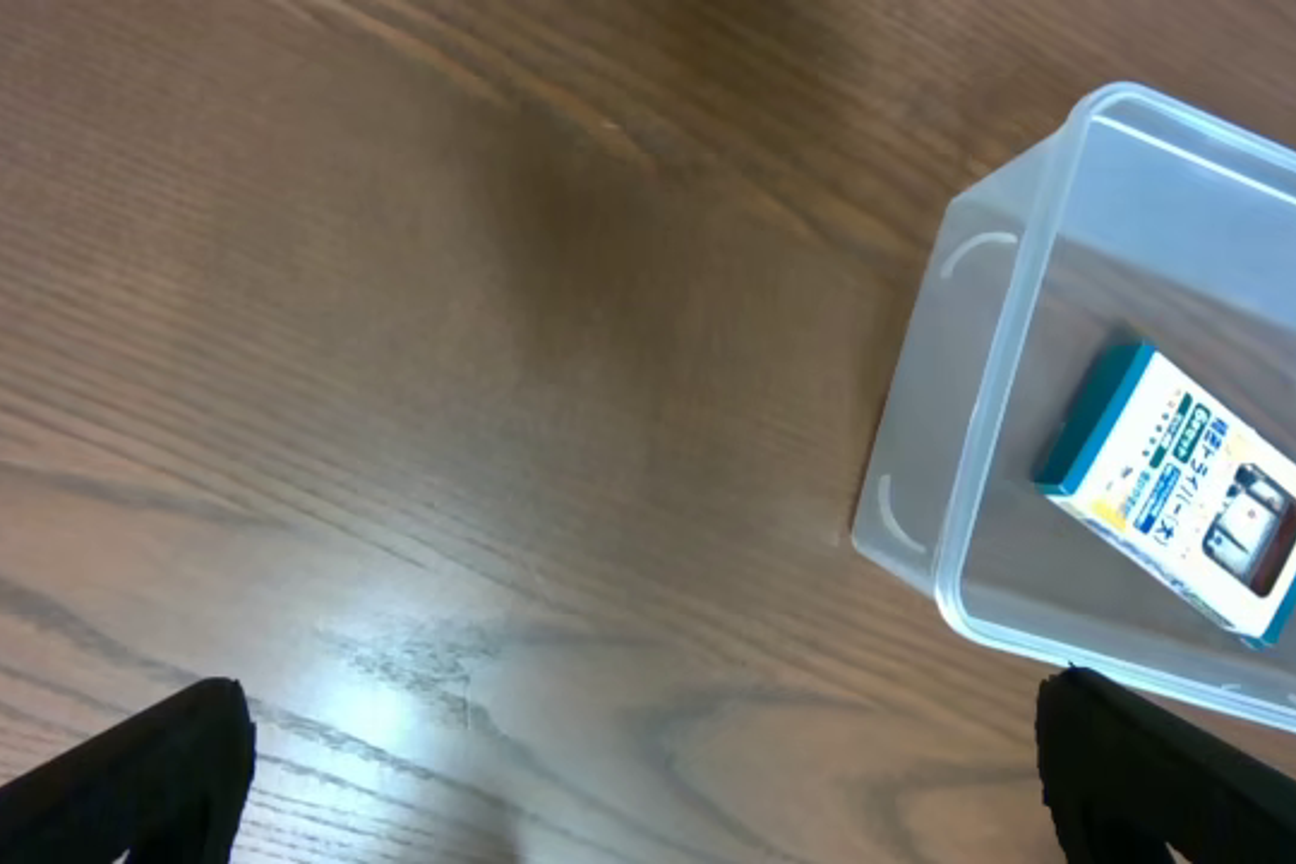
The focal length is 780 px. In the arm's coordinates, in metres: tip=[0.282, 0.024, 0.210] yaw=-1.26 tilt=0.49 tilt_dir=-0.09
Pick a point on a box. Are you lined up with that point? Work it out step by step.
Box: pixel (1162, 471)
Spot straight below the gripper: (553, 514)
Gap right in the image ≈ 0.259 m
Gap up in the image ≈ 0.018 m
Image right, in the arm's axes = (cos(yaw), sin(yaw)) = (cos(-1.26), sin(-1.26)) = (0.306, -0.952)
Image up, in the arm's axes = (-sin(yaw), cos(yaw)) = (0.952, 0.306)
Move = gap right * image right + gap up * image up = 0.259 * (0.306, -0.952) + 0.018 * (0.952, 0.306) = (0.096, -0.241) m
Goal = tip + move = (0.282, 0.024) + (0.096, -0.241) = (0.378, -0.217) m
Distance to move = sqrt(0.096^2 + (-0.241)^2) = 0.259 m
Lined up (within 0.02 m)? 0.259 >= 0.02, so no
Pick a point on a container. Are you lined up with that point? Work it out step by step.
Container: pixel (1162, 231)
Spot straight below the gripper: (553, 514)
Gap right in the image ≈ 0.253 m
Gap up in the image ≈ 0.121 m
Image right, in the arm's axes = (cos(yaw), sin(yaw)) = (cos(-1.26), sin(-1.26)) = (0.306, -0.952)
Image up, in the arm's axes = (-sin(yaw), cos(yaw)) = (0.952, 0.306)
Move = gap right * image right + gap up * image up = 0.253 * (0.306, -0.952) + 0.121 * (0.952, 0.306) = (0.193, -0.204) m
Goal = tip + move = (0.282, 0.024) + (0.193, -0.204) = (0.475, -0.180) m
Distance to move = sqrt(0.193^2 + (-0.204)^2) = 0.281 m
Lined up (within 0.02 m)? 0.281 >= 0.02, so no
